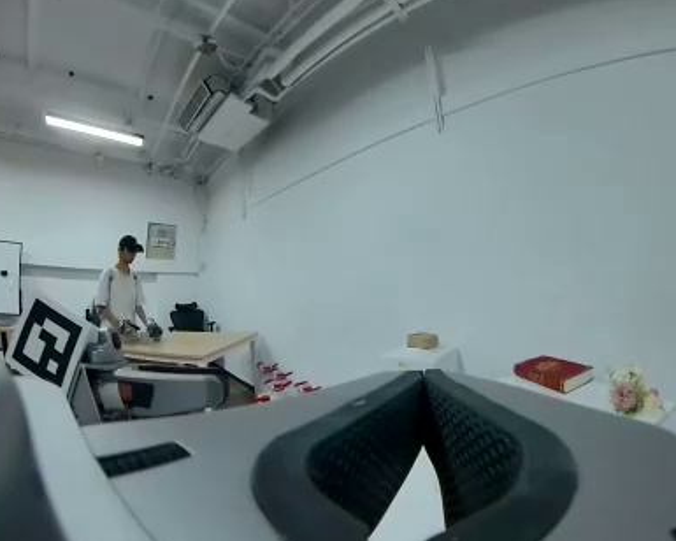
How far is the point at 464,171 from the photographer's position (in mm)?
1246

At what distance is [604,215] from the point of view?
28.50 inches

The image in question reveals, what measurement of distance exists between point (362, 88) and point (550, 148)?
1.59 metres

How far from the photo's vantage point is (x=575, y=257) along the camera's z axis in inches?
32.91

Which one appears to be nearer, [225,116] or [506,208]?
[506,208]

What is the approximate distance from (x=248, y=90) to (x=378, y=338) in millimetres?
2375

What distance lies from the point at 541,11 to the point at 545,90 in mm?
628

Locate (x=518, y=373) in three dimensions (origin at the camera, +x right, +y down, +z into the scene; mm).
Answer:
(701, 448, 886)

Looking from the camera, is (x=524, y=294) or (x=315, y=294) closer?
(x=524, y=294)

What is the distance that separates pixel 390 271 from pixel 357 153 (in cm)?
93.8

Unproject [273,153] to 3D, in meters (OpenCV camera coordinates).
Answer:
(-0.789, -1.296, 2.951)

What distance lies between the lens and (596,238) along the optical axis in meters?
0.76

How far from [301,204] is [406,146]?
46.44 inches

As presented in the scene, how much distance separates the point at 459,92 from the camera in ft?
4.10

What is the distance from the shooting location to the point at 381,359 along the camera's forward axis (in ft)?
4.28

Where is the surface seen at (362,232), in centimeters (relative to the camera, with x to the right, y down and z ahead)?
(16.3, -25.9, 182.8)

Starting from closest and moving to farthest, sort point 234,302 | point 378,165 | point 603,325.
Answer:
point 603,325
point 378,165
point 234,302

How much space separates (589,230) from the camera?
30.79 inches

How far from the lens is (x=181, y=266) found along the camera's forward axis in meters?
4.61

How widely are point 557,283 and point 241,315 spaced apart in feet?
10.94

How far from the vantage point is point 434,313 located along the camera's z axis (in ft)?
4.59

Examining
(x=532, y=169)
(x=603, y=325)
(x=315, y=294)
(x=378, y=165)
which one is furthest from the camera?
(x=315, y=294)

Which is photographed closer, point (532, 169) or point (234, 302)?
point (532, 169)
